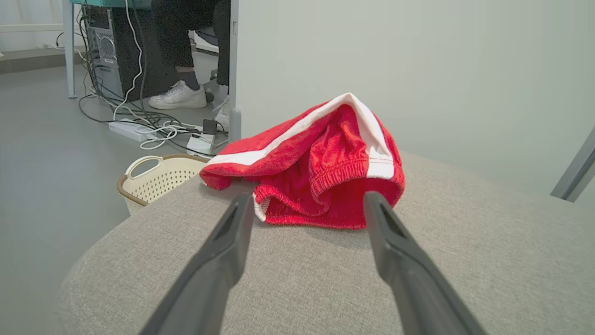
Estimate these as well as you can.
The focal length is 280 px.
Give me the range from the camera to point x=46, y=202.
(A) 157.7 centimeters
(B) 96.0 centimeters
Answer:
(B)
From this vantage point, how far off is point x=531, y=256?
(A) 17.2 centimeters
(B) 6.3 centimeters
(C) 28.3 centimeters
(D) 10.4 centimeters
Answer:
(C)
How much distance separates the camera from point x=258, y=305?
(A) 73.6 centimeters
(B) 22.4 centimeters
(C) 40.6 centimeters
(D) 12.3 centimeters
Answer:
(B)
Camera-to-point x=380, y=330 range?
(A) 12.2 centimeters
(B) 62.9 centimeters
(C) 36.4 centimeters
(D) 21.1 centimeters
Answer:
(D)
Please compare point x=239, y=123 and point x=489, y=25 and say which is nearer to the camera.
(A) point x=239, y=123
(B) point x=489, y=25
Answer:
(B)
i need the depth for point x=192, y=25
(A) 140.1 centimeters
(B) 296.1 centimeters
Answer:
(A)
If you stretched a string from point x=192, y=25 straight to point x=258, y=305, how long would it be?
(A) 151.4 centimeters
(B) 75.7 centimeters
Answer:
(A)
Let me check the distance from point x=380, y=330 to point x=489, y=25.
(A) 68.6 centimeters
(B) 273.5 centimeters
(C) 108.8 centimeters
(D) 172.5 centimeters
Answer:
(A)
